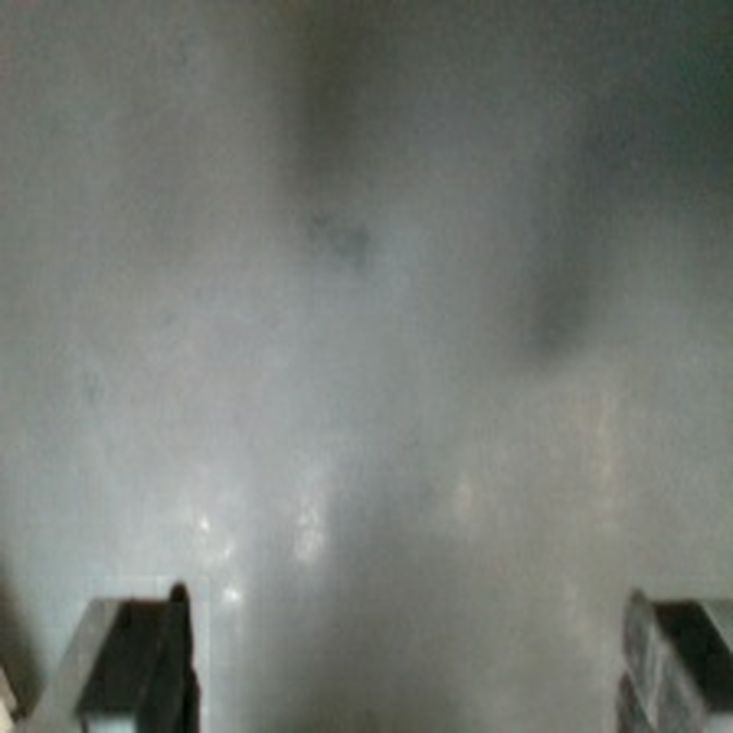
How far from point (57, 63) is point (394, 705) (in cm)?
11.2

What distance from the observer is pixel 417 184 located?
0.103 m

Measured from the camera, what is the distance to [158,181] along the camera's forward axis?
0.108 meters

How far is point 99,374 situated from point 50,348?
12 millimetres

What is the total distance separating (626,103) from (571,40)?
0.040ft

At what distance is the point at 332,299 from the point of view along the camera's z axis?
0.110 meters

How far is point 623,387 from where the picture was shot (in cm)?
10.7

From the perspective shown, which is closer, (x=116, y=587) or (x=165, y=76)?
(x=165, y=76)

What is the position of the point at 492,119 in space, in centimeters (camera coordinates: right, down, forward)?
(2.3, -2.6, 9.8)

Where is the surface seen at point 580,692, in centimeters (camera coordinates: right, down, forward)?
(5.1, 4.5, 12.5)

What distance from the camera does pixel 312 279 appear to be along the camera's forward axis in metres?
0.109

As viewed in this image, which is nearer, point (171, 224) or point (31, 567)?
point (171, 224)

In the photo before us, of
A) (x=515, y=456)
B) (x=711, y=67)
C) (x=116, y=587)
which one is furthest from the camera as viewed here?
(x=116, y=587)

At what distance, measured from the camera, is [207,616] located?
0.133 meters

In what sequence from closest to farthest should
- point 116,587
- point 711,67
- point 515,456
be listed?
point 711,67 → point 515,456 → point 116,587

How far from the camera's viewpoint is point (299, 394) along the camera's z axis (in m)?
0.116

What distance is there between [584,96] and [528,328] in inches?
1.06

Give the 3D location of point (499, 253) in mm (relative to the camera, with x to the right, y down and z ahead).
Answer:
(26, -12, 104)

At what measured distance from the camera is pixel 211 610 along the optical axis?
0.434 feet

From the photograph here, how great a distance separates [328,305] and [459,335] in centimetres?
2.8

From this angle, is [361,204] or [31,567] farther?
[31,567]

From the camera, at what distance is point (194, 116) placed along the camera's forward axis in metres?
0.105

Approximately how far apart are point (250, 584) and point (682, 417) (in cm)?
10.0
